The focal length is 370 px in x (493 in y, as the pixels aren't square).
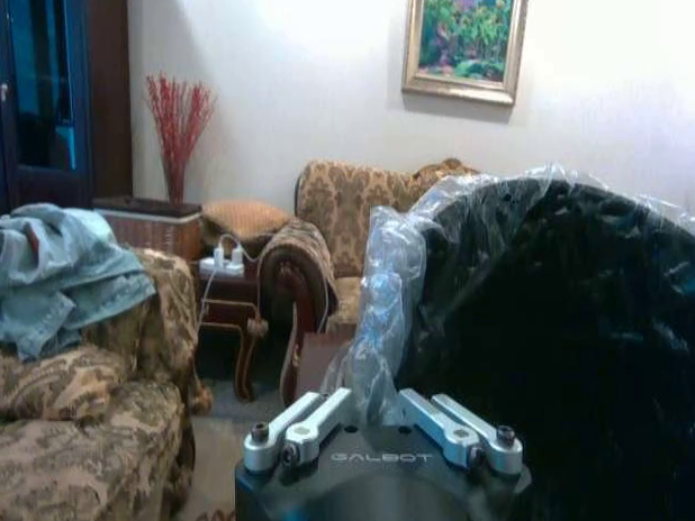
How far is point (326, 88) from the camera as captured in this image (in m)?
2.474

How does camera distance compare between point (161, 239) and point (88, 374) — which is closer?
point (88, 374)

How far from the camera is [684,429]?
21.4 cm

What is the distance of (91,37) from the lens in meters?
2.019

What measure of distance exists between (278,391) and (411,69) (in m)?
1.784

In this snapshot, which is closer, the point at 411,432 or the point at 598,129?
the point at 411,432

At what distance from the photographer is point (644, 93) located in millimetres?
2581

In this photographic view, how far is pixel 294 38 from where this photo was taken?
7.927ft

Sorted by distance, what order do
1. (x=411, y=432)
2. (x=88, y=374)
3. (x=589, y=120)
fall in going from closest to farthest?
1. (x=411, y=432)
2. (x=88, y=374)
3. (x=589, y=120)

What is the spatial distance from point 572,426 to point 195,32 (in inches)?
106.31

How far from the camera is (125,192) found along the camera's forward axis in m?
2.405

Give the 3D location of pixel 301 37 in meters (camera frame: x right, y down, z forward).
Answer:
(-0.302, -1.113, 2.419)

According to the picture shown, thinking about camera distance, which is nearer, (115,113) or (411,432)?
(411,432)

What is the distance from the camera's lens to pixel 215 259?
1.807m

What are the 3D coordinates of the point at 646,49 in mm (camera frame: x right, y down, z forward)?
(2109, -1116, 2539)

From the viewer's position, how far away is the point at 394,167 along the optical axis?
8.448 feet

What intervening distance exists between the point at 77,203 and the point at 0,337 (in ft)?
4.713

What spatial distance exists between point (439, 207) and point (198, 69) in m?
2.604

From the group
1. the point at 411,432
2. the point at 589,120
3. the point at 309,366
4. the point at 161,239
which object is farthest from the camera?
the point at 589,120

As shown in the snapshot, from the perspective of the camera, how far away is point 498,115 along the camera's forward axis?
2558 mm

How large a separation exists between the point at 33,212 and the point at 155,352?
45.7cm

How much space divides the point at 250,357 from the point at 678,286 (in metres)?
1.801

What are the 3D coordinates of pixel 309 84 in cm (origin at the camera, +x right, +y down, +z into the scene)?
(-25.4, -89.4, 246.4)
